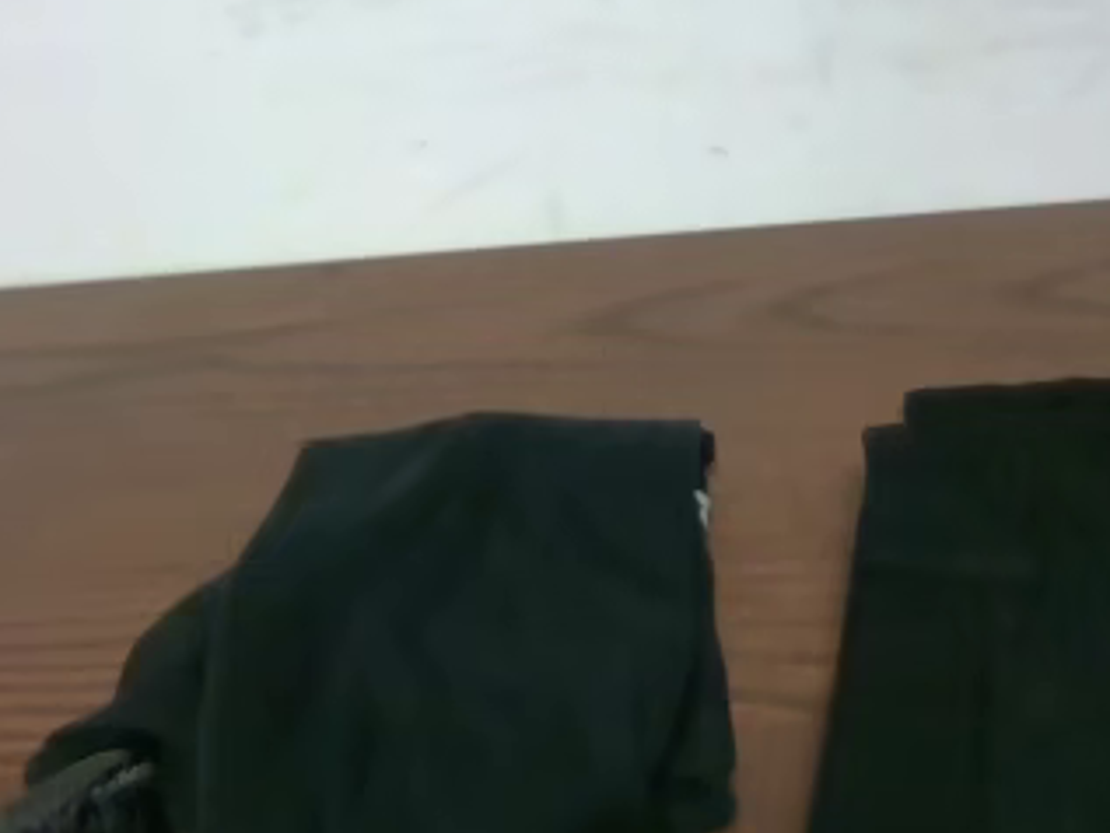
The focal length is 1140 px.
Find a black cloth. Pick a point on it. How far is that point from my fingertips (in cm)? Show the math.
Where the fingertips would meet: at (697, 810), depth: about 9.5 cm
Black cloth: at (425, 705), depth: about 29.2 cm
Ahead = object depth - fingertip depth = 29.2 - 9.5 = 19.7 cm
Right of the fingertips: about -7.2 cm
Down from the fingertips: about 4.3 cm
Straight-line distance = sqrt(ahead^2 + right^2 + down^2) = sqrt(19.7^2 + (-7.2)^2 + 4.3^2) = 21.4 cm
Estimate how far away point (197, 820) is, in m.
0.27
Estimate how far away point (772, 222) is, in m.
0.60
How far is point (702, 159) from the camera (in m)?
0.58
